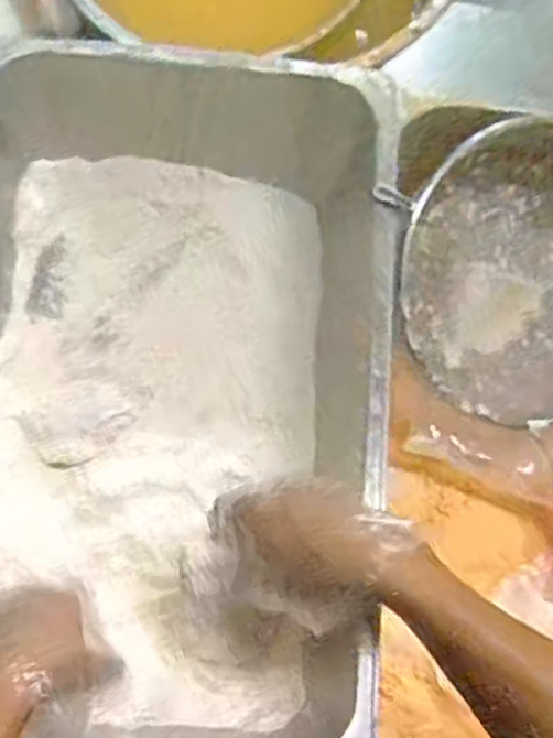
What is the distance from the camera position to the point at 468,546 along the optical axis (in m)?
0.67

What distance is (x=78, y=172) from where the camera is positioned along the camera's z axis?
0.71 meters

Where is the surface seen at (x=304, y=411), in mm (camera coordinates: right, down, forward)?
(22, 39, 663)

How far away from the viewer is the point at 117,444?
62.8 cm

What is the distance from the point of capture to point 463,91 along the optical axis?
3.221 feet

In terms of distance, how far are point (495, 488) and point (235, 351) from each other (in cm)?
25.1

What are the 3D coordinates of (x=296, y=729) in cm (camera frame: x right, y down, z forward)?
(1.8, 27.3, 53.8)

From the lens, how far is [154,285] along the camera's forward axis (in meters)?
0.71

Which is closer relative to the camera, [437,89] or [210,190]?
[210,190]

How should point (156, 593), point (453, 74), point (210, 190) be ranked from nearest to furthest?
1. point (156, 593)
2. point (210, 190)
3. point (453, 74)

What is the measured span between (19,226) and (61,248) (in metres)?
0.04

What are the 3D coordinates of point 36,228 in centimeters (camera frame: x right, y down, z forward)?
(-22.1, -12.8, 69.3)

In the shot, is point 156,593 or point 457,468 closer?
point 156,593

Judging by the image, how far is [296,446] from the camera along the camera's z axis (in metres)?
0.65

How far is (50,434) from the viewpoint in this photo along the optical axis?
0.61 meters

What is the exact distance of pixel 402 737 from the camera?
0.57 m

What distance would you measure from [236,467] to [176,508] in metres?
0.06

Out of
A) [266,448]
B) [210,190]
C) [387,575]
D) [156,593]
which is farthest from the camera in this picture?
[210,190]

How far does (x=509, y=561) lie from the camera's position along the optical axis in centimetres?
66.0

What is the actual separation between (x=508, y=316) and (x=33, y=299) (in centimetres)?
42.2

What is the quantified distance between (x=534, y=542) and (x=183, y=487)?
0.982 feet

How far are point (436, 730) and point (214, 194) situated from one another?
1.642ft

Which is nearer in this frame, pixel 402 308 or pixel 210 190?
pixel 402 308
